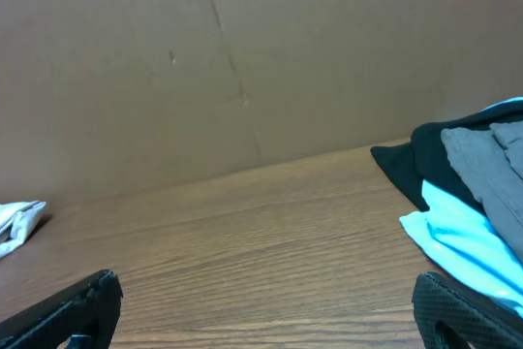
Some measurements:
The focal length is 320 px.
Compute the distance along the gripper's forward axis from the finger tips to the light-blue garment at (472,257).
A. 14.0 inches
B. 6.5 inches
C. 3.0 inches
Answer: B.
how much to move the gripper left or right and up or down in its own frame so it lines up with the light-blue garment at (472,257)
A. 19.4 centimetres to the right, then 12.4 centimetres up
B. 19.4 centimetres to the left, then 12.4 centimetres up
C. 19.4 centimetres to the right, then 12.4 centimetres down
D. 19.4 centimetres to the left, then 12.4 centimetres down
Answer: C.
